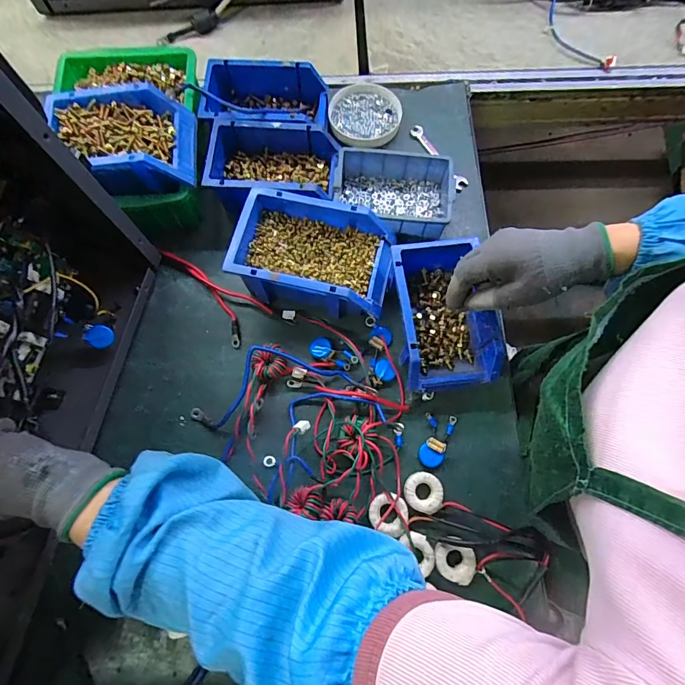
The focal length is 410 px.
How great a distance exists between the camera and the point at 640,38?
663mm

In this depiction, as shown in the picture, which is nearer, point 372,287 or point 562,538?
point 562,538

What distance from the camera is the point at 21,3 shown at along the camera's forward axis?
661 millimetres

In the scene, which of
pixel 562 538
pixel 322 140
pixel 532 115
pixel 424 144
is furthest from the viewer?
pixel 532 115

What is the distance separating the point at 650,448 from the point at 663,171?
5.129 feet

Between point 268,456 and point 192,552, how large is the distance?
198mm

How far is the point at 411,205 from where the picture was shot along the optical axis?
546 mm

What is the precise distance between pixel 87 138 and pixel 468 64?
0.57 m

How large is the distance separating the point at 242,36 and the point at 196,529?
2.411 feet

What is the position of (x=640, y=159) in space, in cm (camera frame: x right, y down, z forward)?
(98.6, -60.4, 134.1)

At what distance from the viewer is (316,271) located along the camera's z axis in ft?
1.59

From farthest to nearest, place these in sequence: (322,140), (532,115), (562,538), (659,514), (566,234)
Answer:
1. (532,115)
2. (322,140)
3. (566,234)
4. (562,538)
5. (659,514)

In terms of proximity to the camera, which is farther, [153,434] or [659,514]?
[153,434]

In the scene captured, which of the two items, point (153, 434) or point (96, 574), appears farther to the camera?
point (153, 434)

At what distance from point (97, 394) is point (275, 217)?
0.30 meters

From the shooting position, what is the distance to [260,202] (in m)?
0.48

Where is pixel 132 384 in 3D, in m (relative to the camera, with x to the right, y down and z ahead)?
(-0.254, 0.050, 0.489)

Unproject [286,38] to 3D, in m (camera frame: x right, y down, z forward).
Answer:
(-0.092, -0.497, 0.663)

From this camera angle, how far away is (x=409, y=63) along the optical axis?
25.57 inches

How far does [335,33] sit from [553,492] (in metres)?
0.74

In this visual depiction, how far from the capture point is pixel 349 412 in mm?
480

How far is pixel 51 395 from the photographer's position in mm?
460

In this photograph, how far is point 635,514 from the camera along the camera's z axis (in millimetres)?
189
